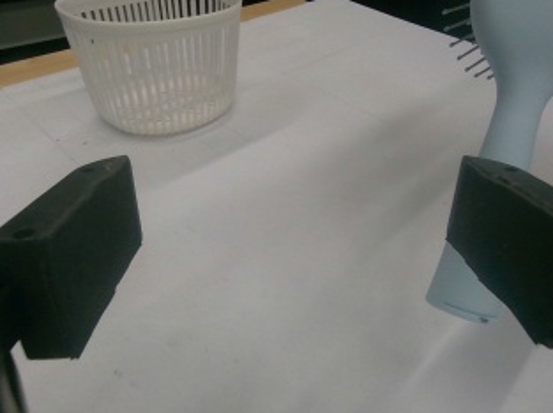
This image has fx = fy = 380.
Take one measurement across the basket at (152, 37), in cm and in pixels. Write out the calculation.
Real span ≈ 12.2 cm
Edges: (78, 61), (235, 61)
Apparent span = 235 - 78 = 157 px
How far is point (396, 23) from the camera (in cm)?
59.1
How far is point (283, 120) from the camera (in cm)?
36.1
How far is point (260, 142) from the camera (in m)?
0.332
